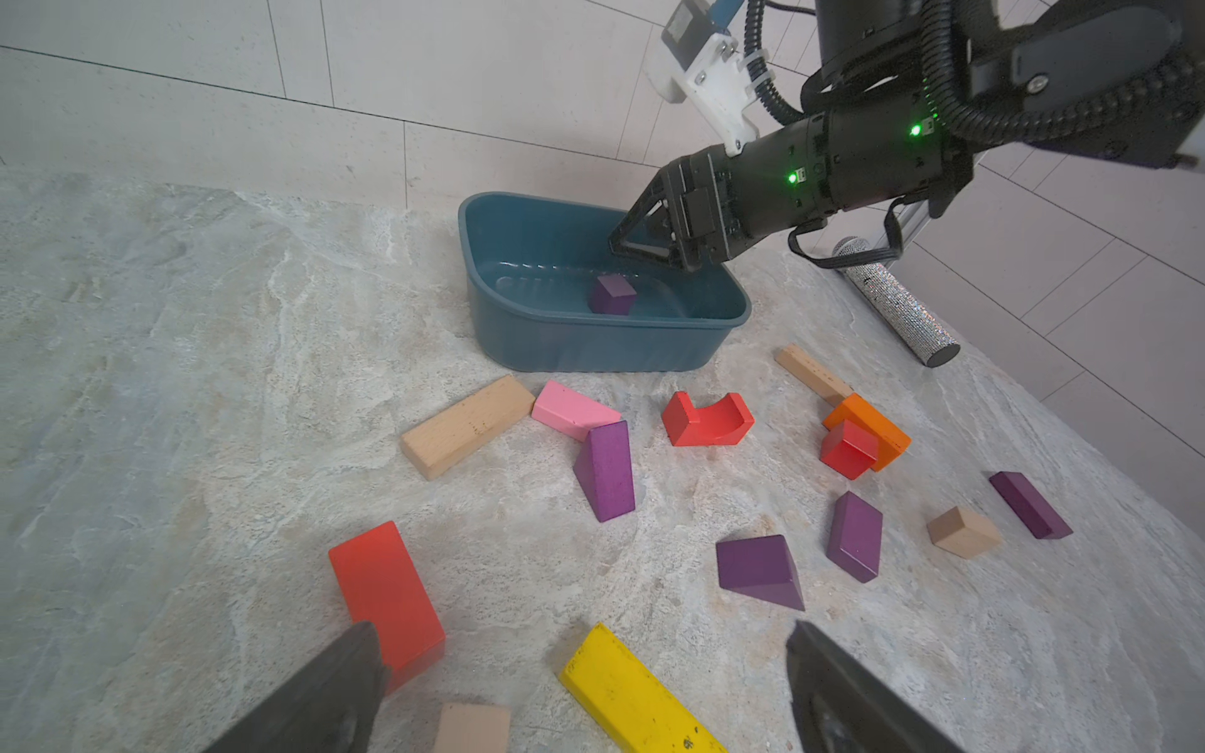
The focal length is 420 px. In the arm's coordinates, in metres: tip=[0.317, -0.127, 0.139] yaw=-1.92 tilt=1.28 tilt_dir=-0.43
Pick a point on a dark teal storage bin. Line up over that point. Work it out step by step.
Dark teal storage bin: at (588, 346)
Where the gripper would land: (513, 734)
Error right in the picture ~ 0.024 m
Error up in the picture ~ 0.223 m
Picture right, in the arm's axes = (cos(yaw), sin(yaw)) = (cos(-1.92), sin(-1.92)) = (-0.342, -0.940)
Picture up, in the arm's axes = (-sin(yaw), cos(yaw)) = (0.940, -0.342)
Move = error right * picture right + error up * picture up = 0.024 * (-0.342, -0.940) + 0.223 * (0.940, -0.342) = (0.201, -0.099) m
Target = tip + move = (0.317, -0.127) + (0.201, -0.099) = (0.518, -0.226) m
Length of the move = sqrt(0.201**2 + (-0.099)**2) = 0.224 m
Lined up before moving (within 0.02 m)? 0.224 >= 0.02, so no
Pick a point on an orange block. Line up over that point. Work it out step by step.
Orange block: at (871, 427)
Where the gripper would land: (513, 734)
Error right in the picture ~ 0.285 m
Error up in the picture ~ 0.209 m
Picture right, in the arm's axes = (cos(yaw), sin(yaw)) = (cos(-1.92), sin(-1.92)) = (-0.342, -0.940)
Picture up, in the arm's axes = (-sin(yaw), cos(yaw)) = (0.940, -0.342)
Move = error right * picture right + error up * picture up = 0.285 * (-0.342, -0.940) + 0.209 * (0.940, -0.342) = (0.099, -0.339) m
Target = tip + move = (0.317, -0.127) + (0.099, -0.339) = (0.416, -0.466) m
Length of the move = sqrt(0.099**2 + (-0.339)**2) = 0.353 m
Lined up before moving (within 0.02 m)? 0.353 >= 0.02, so no
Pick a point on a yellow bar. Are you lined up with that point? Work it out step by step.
Yellow bar: at (632, 697)
Where the gripper would land: (513, 734)
Error right in the picture ~ 0.054 m
Error up in the picture ~ 0.013 m
Picture right, in the arm's axes = (cos(yaw), sin(yaw)) = (cos(-1.92), sin(-1.92)) = (-0.342, -0.940)
Picture up, in the arm's axes = (-sin(yaw), cos(yaw)) = (0.940, -0.342)
Move = error right * picture right + error up * picture up = 0.054 * (-0.342, -0.940) + 0.013 * (0.940, -0.342) = (-0.006, -0.055) m
Target = tip + move = (0.317, -0.127) + (-0.006, -0.055) = (0.311, -0.182) m
Length of the move = sqrt((-0.006)**2 + (-0.055)**2) = 0.055 m
Lined up (within 0.02 m)? 0.055 >= 0.02, so no
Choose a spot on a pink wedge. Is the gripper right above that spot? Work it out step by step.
Pink wedge: at (567, 408)
Where the gripper would land: (513, 734)
Error right in the picture ~ 0.014 m
Error up in the picture ~ 0.172 m
Picture right, in the arm's axes = (cos(yaw), sin(yaw)) = (cos(-1.92), sin(-1.92)) = (-0.342, -0.940)
Picture up, in the arm's axes = (-sin(yaw), cos(yaw)) = (0.940, -0.342)
Move = error right * picture right + error up * picture up = 0.014 * (-0.342, -0.940) + 0.172 * (0.940, -0.342) = (0.157, -0.072) m
Target = tip + move = (0.317, -0.127) + (0.157, -0.072) = (0.474, -0.199) m
Length of the move = sqrt(0.157**2 + (-0.072)**2) = 0.173 m
Lined up (within 0.02 m)? 0.173 >= 0.02, so no
